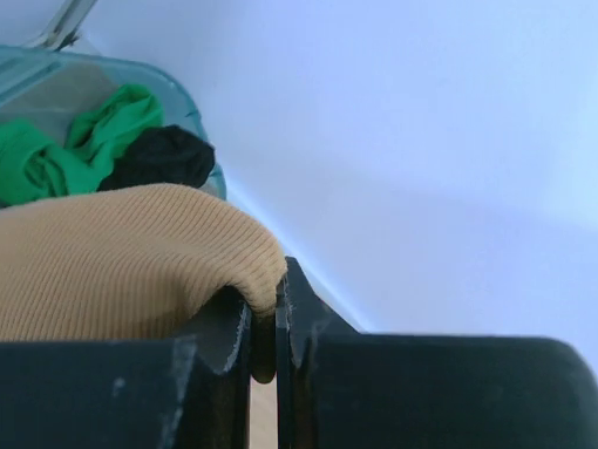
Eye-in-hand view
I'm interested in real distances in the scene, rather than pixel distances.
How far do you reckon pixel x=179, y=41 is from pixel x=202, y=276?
roughly 60.1 cm

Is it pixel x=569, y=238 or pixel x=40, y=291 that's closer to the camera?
pixel x=40, y=291

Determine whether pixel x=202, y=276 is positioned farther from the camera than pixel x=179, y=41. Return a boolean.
false

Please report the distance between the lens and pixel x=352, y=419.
roughly 3.4 cm

